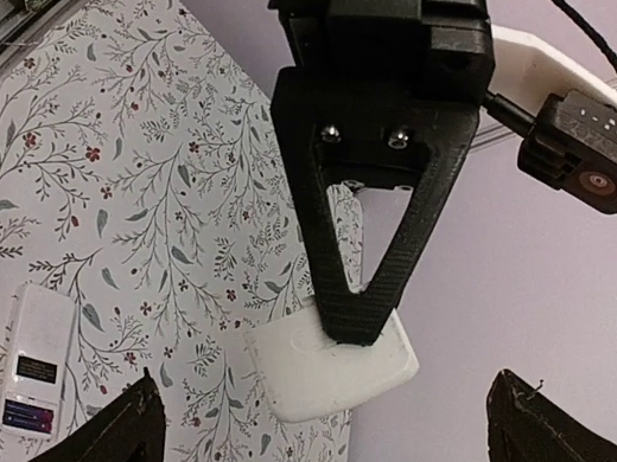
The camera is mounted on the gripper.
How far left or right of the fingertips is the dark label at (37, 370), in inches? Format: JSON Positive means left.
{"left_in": 9.3}

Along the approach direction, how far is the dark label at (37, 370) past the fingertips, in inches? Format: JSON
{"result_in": 4.3}

